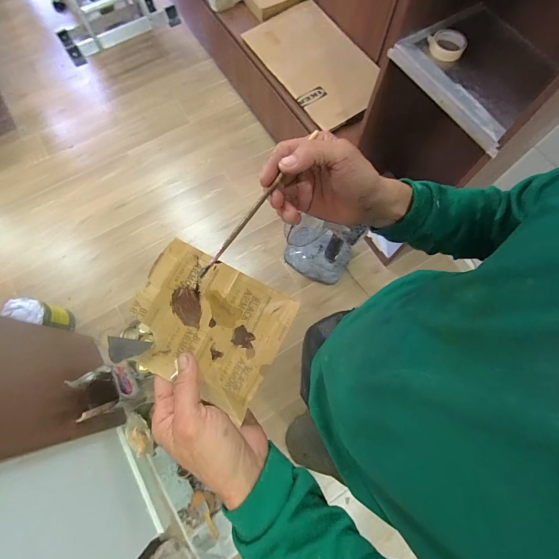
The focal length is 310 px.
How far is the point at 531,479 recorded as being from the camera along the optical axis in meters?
0.180

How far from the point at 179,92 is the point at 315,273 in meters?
1.374

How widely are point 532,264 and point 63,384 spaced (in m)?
1.246

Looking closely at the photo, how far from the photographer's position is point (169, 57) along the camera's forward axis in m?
1.917

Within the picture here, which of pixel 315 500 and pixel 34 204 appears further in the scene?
pixel 34 204

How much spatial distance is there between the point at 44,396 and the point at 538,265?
120.3 centimetres

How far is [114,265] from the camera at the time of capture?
1498 millimetres

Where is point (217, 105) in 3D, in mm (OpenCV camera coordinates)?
(-365, -1017, 1790)

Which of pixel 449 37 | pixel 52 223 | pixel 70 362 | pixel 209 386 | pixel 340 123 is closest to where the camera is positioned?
pixel 209 386

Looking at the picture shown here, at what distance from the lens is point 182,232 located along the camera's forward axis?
155.4cm

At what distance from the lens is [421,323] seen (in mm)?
335

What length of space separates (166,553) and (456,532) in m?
1.369

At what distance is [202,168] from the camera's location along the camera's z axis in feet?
5.588

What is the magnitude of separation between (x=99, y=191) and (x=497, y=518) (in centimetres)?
191.3

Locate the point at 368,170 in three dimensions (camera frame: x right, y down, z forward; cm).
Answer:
(8.1, -10.0, 27.9)

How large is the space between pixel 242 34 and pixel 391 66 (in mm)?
878

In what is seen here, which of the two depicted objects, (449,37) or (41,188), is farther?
(41,188)

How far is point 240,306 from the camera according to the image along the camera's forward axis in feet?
0.906

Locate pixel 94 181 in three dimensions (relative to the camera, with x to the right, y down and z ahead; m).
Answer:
(-1.006, -0.533, 1.659)

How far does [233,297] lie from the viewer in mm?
277

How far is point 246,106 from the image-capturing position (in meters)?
1.757

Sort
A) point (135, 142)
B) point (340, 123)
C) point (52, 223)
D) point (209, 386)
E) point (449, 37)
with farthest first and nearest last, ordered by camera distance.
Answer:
point (135, 142), point (52, 223), point (340, 123), point (449, 37), point (209, 386)
